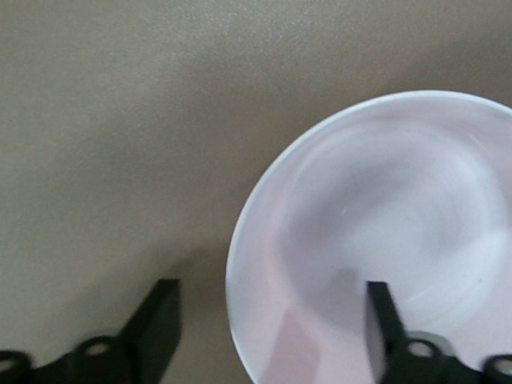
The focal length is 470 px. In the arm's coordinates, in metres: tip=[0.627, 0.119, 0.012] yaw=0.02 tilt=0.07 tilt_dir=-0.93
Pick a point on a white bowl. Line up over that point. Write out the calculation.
White bowl: at (439, 195)
Going straight down, the gripper lands at: (272, 301)
Error right in the picture: about 0.063 m
Error up in the picture: about 0.033 m
Picture right, in the arm's axes = (cos(yaw), sin(yaw)) = (cos(0.02), sin(0.02)) = (1.000, 0.020)
Picture up, in the arm's axes = (-sin(yaw), cos(yaw)) = (-0.020, 1.000)
Move = error right * picture right + error up * picture up = 0.063 * (1.000, 0.020) + 0.033 * (-0.020, 1.000) = (0.062, 0.034) m
New position = tip + move = (0.627, 0.119) + (0.062, 0.034) = (0.689, 0.153) m
Length of the move = sqrt(0.062^2 + 0.034^2) = 0.071 m
Lined up already (within 0.02 m)? 0.071 >= 0.02, so no
